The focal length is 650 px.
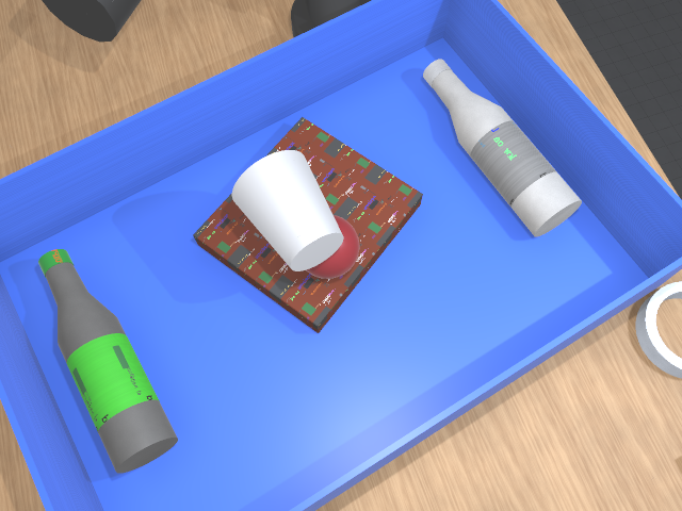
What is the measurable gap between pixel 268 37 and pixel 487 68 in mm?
278

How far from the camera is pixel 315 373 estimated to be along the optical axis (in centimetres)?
65.8

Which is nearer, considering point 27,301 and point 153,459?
point 153,459

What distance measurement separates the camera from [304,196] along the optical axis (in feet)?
1.863

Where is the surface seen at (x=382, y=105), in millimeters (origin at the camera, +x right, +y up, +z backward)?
(49, 180, -783)

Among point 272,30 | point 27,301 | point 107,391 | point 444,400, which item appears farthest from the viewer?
point 272,30

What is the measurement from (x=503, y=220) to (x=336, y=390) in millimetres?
263

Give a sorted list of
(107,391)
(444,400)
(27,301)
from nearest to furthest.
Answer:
1. (107,391)
2. (444,400)
3. (27,301)

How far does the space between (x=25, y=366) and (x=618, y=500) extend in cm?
57.3

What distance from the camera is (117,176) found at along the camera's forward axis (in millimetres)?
695

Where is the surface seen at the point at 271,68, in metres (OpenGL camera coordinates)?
(-0.074, 0.198, -0.688)

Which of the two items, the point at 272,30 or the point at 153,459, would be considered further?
the point at 272,30

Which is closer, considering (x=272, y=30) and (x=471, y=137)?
(x=471, y=137)

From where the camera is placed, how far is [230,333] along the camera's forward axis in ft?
2.211

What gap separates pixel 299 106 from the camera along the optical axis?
776 millimetres

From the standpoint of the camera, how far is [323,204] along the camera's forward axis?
1.892 feet

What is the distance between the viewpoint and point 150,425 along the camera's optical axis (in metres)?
0.586

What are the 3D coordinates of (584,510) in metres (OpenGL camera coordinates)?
(0.228, -0.239, -0.609)

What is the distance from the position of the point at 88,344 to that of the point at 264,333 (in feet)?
0.557

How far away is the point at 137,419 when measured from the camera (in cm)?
58.4

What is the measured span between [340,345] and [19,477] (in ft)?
1.091

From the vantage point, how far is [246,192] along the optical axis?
57.7 centimetres

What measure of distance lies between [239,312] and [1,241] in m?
0.258
